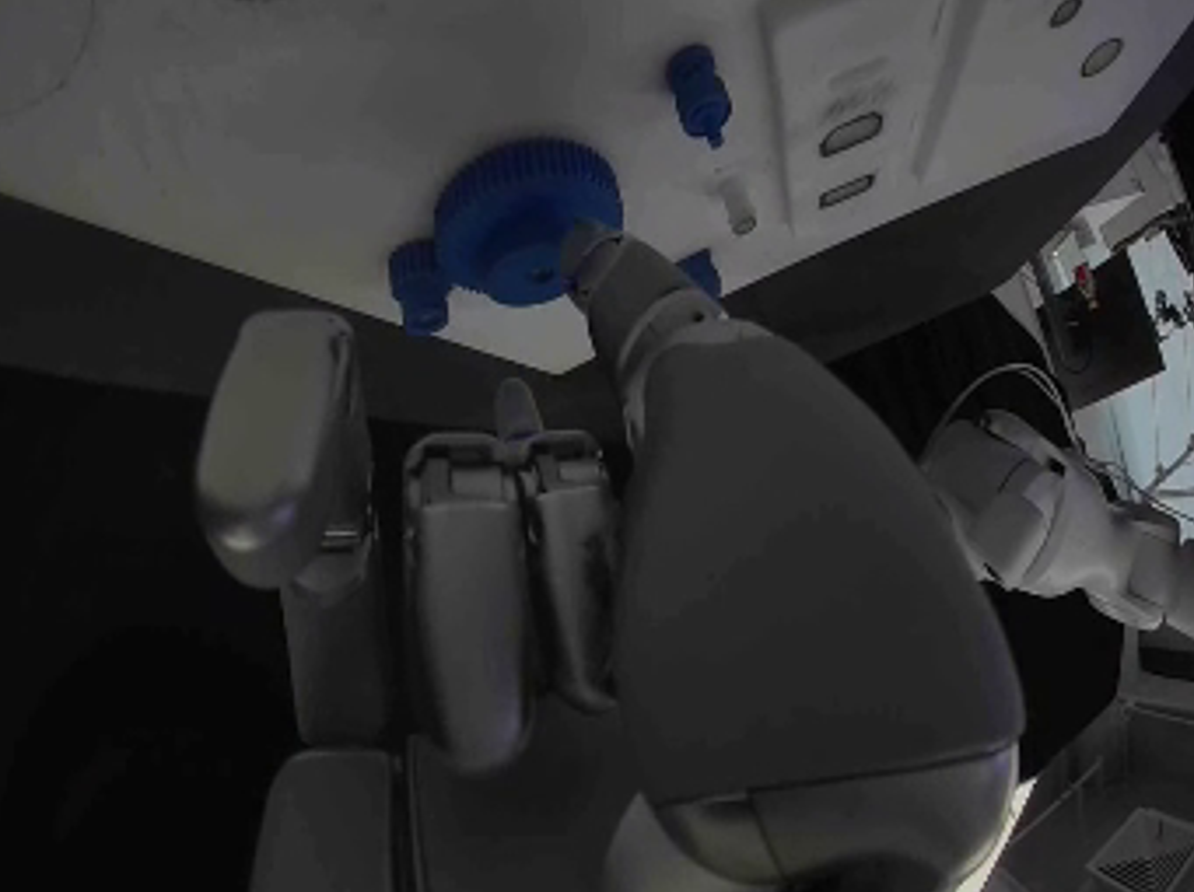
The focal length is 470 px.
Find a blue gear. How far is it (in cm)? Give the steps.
Location: (502, 222)
Edge pixels: (463, 285), (586, 147)
Span in the image = √((586 - 463)² + (285 - 147)²) = 185 px
Actual span ≈ 5.1 cm
Distance = focal length · actual span / span in the image = 470 · 5.1 / 185 = 13.0 cm
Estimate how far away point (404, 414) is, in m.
0.28
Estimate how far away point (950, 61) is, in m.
0.12
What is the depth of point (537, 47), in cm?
9.4
